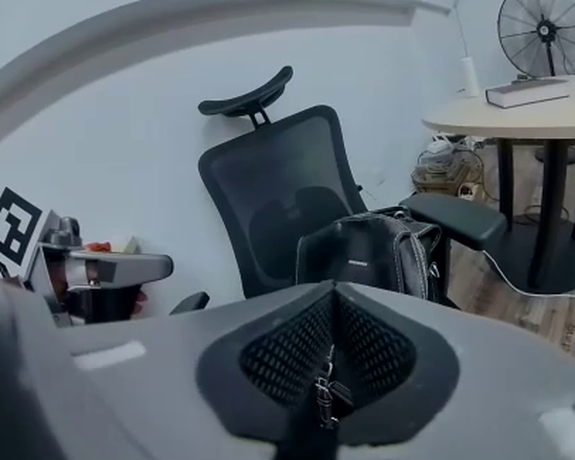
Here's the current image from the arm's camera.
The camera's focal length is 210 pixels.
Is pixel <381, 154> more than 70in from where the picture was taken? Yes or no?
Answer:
no
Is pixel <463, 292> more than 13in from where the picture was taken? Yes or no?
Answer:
yes
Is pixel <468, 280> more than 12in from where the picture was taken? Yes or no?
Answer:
yes
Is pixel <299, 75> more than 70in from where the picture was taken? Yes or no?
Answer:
no
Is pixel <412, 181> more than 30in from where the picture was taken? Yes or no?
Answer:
yes
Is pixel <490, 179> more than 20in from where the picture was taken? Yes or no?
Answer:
yes
